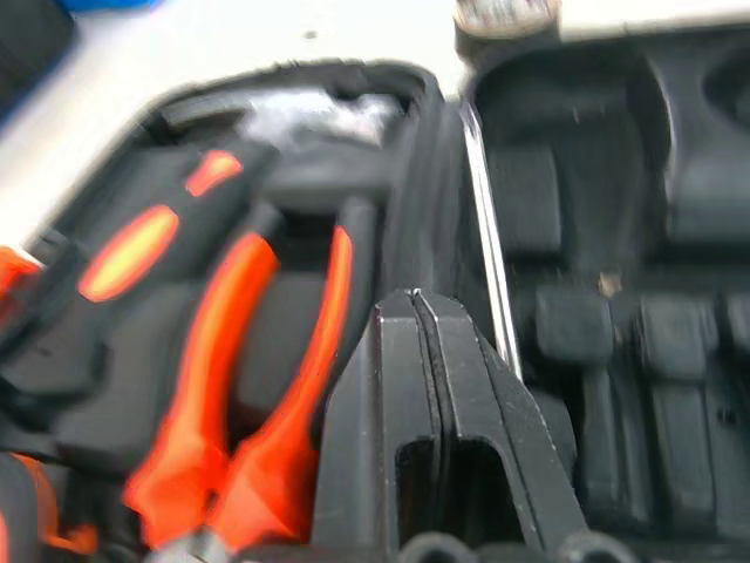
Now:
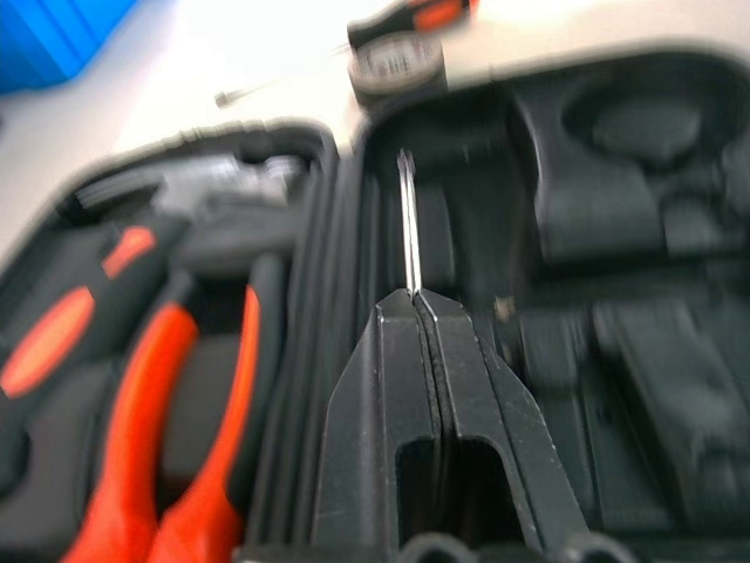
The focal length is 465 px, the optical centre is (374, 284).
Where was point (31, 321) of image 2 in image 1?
[110, 233]
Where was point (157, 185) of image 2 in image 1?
[245, 111]
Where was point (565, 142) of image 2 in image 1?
[706, 112]
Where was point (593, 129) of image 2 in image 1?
[737, 102]
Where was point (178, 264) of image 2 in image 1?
[262, 195]
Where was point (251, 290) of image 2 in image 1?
[339, 230]
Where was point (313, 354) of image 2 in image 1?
hidden
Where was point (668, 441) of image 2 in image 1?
out of view
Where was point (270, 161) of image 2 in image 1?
[364, 98]
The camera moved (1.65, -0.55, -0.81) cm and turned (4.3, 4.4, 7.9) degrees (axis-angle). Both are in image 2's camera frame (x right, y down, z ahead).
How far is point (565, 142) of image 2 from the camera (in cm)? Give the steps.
In image 1: (706, 112)
Lens distortion: small
Corrected for the turn = (706, 112) rotated by (-4.3, -4.4, -7.9) degrees = (625, 120)
Parallax in x = 625 − 565 = 60 px
Pixels from centre = 625 − 374 = 251 px
Depth = (focal length × move right − pixels from centre × move ahead) / parallax = (465 × 1.65 − 251 × (-0.81)) / 60 = (767.25 − (-203.31)) / 60 = 970.56 / 60 = 16.2 cm
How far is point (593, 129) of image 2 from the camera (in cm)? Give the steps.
In image 1: (737, 102)
Lens distortion: too large to triangulate
Depth by eye ≈ 16.5 cm
